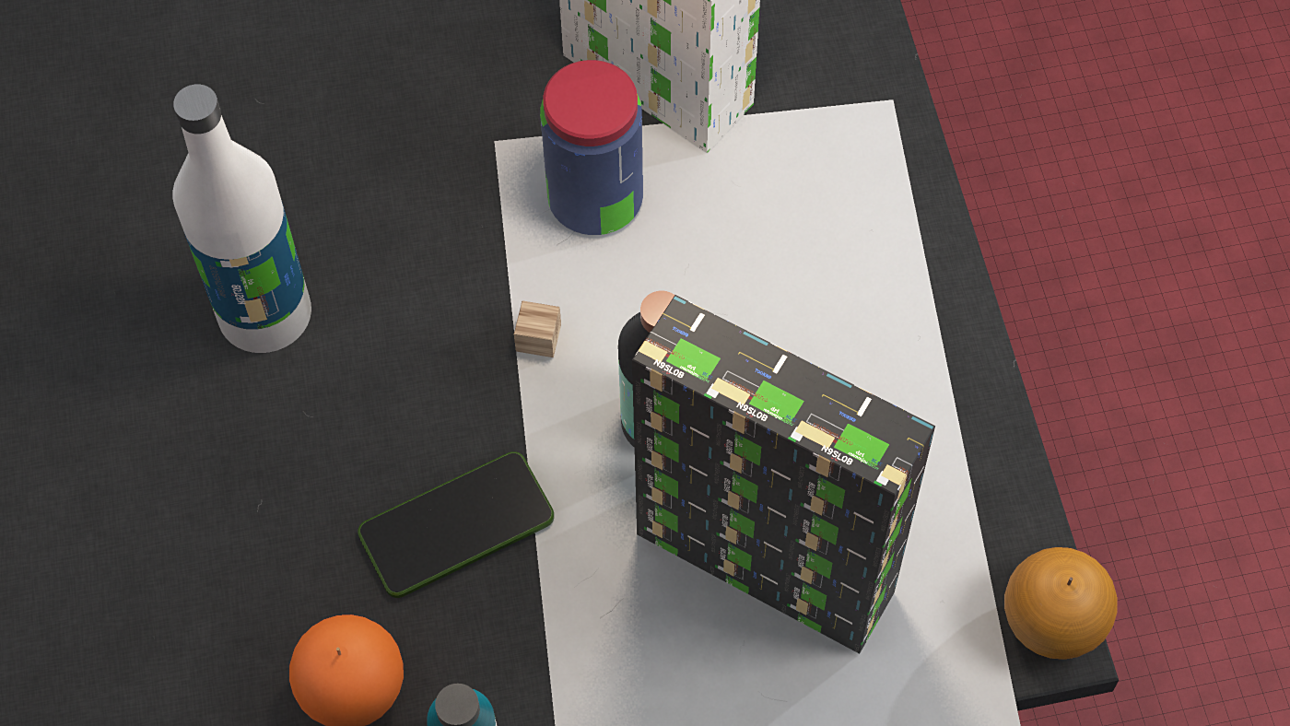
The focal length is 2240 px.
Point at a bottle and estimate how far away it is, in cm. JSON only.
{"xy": [238, 231], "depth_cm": 163.3}
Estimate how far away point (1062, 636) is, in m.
1.618
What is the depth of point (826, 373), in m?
1.455
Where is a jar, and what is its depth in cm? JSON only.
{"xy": [592, 146], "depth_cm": 172.8}
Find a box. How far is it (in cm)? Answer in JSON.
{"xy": [773, 472], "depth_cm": 148.7}
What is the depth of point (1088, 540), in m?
2.576
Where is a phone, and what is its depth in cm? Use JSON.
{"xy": [455, 524], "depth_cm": 171.7}
